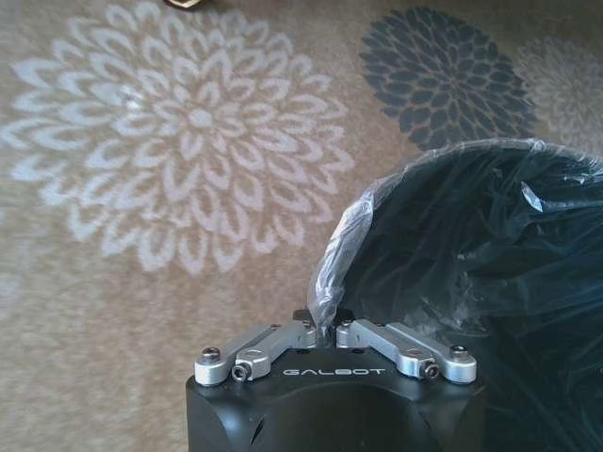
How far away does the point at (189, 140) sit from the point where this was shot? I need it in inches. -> roughly 19.5 in
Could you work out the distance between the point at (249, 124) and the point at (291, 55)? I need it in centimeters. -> roughly 16.1 cm
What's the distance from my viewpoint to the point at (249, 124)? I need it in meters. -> roughly 0.531 m
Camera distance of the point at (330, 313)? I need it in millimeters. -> roughly 175 mm
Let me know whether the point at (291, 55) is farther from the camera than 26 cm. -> yep
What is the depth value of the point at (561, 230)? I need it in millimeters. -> roughly 240 mm
